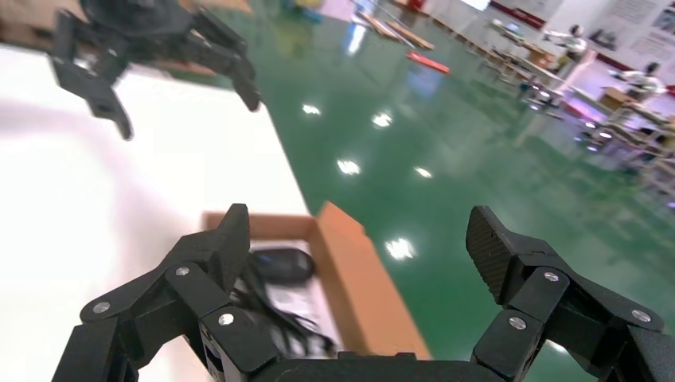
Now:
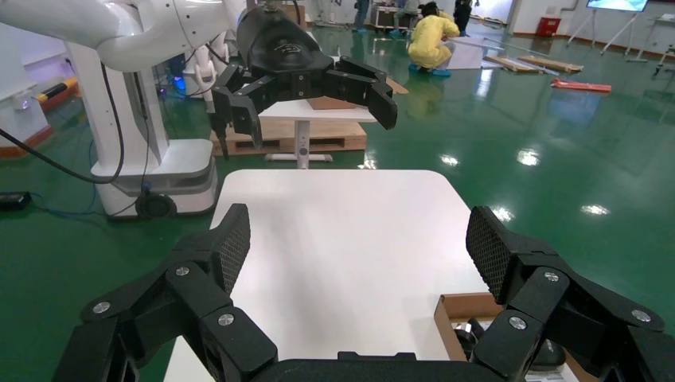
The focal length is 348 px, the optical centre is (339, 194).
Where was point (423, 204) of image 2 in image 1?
[238, 135]
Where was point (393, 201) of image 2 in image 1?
[205, 128]
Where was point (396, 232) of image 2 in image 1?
[198, 160]
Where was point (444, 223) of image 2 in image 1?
[255, 156]
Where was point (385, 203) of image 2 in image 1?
[195, 128]
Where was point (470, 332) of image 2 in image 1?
hidden
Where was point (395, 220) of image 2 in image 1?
[200, 147]
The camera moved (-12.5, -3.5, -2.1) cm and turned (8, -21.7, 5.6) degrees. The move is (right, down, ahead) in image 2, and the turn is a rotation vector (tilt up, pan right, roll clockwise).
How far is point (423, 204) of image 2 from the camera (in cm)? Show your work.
In image 1: (238, 135)
Lens distortion: small
With the camera's turn undone = (238, 135) rotated by (-8, 21.7, -5.6) degrees = (370, 189)
Parallax in x = 370 - 423 = -53 px
Pixels from centre = 370 - 339 = 31 px
Depth = (focal length * move right - pixels from centre * move ahead) / parallax = (348 * (-12.5) - 31 * (-2.1)) / (-53) = (-4350 - (-65.1)) / (-53) = -4284.9 / (-53) = 80.8 cm
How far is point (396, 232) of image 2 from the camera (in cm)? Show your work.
In image 1: (198, 160)
Lens distortion: small
With the camera's turn undone = (198, 160) rotated by (-8, 21.7, -5.6) degrees = (337, 217)
Parallax in x = 337 - 396 = -59 px
Pixels from centre = 337 - 339 = -2 px
Depth = (focal length * move right - pixels from centre * move ahead) / parallax = (348 * (-12.5) - (-2) * (-2.1)) / (-59) = (-4350 - 4.2) / (-59) = -4354.2 / (-59) = 73.8 cm
